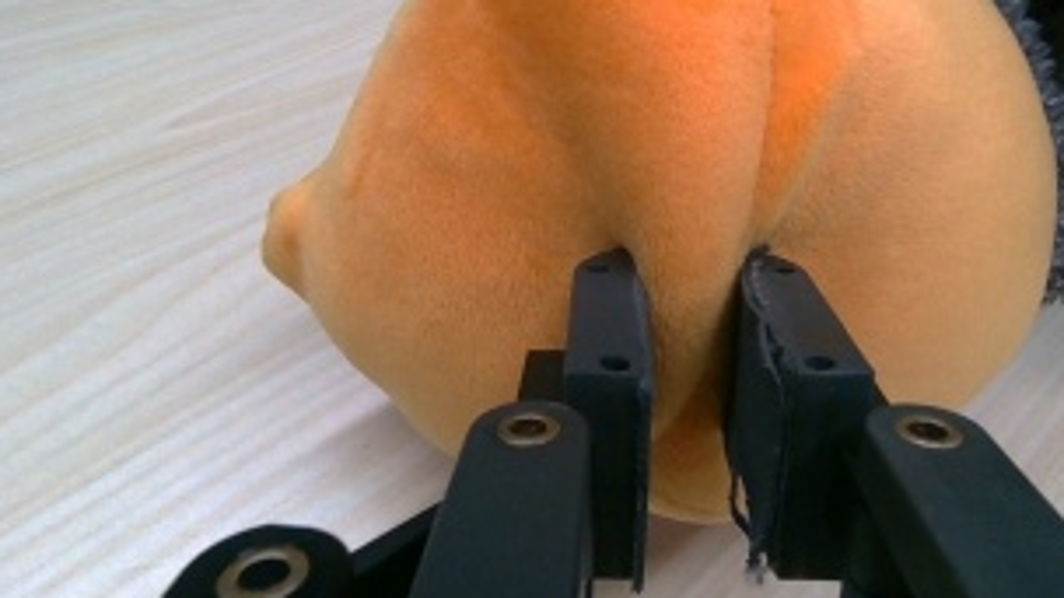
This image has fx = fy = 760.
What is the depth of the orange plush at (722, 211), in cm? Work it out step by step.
Actual span: about 10.8 cm
Edge pixels: (402, 11), (987, 376)
Span in pixels = sqrt((987 - 402)^2 + (376 - 11)^2) = 690 px
Distance = focal length * actual span / span in pixels = 760 * 10.8 / 690 = 11.9 cm
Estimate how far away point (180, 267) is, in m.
0.20
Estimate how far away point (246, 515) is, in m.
0.16
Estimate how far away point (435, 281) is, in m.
0.11
